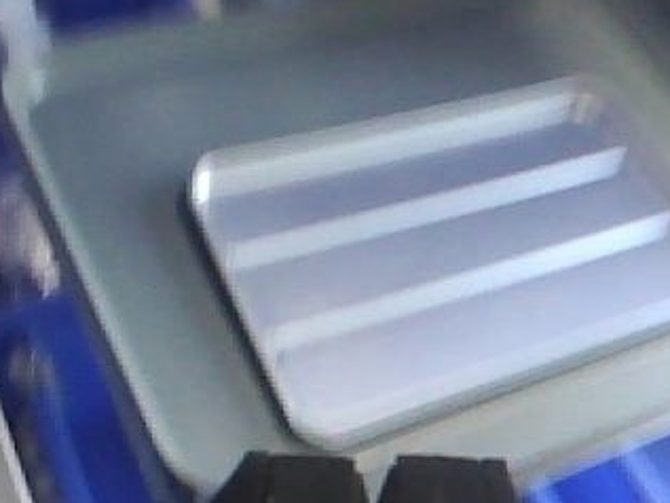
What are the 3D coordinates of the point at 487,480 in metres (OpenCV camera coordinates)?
(0.016, 0.024, 0.108)

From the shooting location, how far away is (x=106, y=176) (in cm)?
47.9

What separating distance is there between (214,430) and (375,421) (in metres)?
0.07

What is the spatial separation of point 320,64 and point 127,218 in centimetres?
15.9

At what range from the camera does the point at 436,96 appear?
1.873ft

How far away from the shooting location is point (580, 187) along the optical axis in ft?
1.78

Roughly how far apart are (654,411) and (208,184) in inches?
9.01

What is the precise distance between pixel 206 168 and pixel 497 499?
394 millimetres

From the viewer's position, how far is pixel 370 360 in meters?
0.44

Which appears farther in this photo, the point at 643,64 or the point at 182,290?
the point at 643,64

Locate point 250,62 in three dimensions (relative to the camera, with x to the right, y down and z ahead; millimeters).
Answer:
(-45, -99, 556)

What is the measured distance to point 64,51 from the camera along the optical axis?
0.52 metres

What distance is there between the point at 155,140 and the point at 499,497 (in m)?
0.42

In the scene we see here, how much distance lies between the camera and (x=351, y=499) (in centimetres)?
10.3

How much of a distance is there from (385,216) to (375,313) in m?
0.06

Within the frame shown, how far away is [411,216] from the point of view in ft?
1.66

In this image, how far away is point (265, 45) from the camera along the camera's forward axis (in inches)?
22.26

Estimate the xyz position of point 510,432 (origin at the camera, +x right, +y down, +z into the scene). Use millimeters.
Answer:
(73, 76, 434)

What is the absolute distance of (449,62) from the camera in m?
0.59
